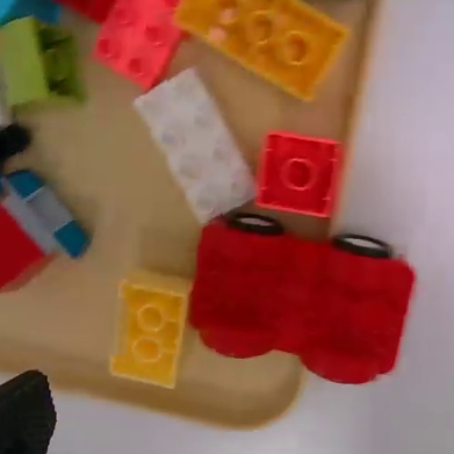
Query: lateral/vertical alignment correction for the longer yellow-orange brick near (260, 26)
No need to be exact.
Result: 0 cm to the left; 7 cm up
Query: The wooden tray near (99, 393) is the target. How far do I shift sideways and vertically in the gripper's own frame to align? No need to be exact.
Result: 9 cm to the left; 11 cm down
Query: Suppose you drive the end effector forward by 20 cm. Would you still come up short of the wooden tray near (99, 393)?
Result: Nope
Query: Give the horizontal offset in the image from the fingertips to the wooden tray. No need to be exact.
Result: 9 cm to the left
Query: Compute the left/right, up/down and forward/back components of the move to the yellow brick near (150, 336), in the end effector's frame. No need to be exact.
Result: 6 cm to the left; 7 cm down; 10 cm forward
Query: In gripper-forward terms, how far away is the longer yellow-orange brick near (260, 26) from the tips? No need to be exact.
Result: 13 cm
